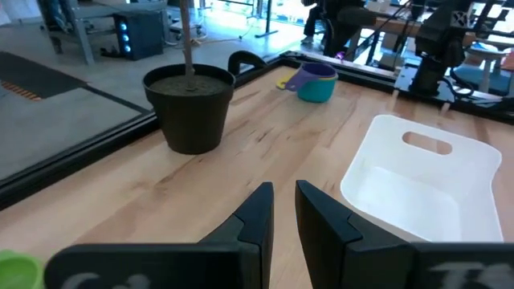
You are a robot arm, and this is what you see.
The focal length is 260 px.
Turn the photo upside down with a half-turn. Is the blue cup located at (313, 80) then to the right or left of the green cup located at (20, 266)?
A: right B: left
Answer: B: left
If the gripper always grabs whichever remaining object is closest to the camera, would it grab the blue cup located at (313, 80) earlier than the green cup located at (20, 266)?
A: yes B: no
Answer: B: no
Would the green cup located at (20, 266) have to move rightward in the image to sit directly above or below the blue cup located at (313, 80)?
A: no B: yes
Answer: B: yes
